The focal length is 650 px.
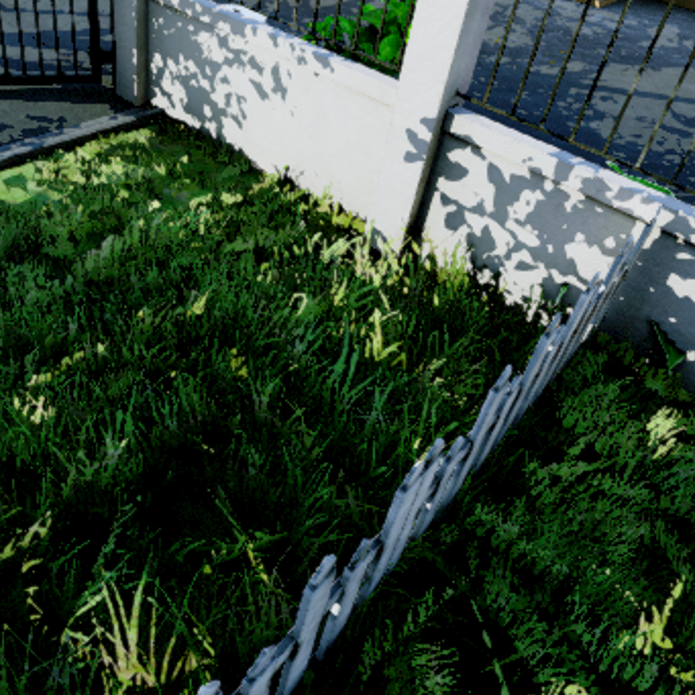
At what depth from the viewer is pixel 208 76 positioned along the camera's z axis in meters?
5.54

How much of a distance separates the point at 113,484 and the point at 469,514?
1.73 meters

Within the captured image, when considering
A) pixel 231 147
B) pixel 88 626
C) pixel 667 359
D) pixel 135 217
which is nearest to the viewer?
pixel 88 626

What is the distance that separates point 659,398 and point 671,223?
109 centimetres

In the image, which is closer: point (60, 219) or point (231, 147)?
point (60, 219)

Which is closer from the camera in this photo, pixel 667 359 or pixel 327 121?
pixel 667 359

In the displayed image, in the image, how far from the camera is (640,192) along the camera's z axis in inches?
152

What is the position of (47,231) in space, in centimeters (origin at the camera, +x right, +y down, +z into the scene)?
(-224, -86, 458)

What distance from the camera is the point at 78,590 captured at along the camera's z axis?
2.89 metres

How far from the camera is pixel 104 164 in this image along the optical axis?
5.40 metres

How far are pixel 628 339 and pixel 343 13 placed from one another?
24.5ft

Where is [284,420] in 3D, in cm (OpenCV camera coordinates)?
(-36, 38, 367)

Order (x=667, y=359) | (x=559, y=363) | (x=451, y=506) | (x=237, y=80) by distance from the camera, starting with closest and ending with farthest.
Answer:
(x=451, y=506)
(x=559, y=363)
(x=667, y=359)
(x=237, y=80)

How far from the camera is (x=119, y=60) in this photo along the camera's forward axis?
6.04 meters

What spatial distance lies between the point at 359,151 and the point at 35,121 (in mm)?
3215

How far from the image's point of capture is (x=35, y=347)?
12.2ft

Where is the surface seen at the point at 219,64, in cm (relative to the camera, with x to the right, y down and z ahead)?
(-114, -252, 539)

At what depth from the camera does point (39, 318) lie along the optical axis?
3.70m

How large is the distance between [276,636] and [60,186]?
3814mm

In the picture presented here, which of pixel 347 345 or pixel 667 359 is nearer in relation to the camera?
pixel 347 345

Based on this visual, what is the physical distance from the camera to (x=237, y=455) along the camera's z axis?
11.6ft

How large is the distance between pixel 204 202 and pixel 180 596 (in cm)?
323

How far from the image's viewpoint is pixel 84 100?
6.12 meters
